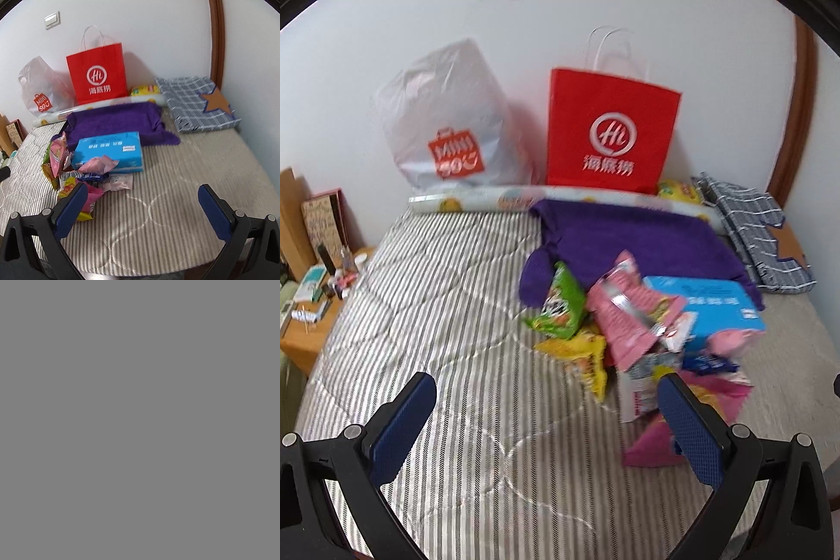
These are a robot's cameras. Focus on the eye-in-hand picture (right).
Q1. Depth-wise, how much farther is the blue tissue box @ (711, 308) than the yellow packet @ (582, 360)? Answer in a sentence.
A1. It's 3.8 cm farther away.

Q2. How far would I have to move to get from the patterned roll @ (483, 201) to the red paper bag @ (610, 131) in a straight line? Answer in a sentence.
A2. It comes to 26.3 cm.

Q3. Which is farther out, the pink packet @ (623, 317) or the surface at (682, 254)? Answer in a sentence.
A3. The surface at (682, 254) is the farther one.

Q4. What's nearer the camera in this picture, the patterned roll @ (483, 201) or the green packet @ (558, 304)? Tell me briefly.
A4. Looks like the green packet.

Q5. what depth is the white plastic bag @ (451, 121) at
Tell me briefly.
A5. Looks like 34.9 cm.

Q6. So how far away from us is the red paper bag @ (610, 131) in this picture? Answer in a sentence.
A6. It's about 42.6 cm away.

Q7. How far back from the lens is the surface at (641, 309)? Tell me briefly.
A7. Estimated at 21.4 cm.

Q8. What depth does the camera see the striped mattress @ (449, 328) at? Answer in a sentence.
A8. The striped mattress @ (449, 328) sits about 27.6 cm away.

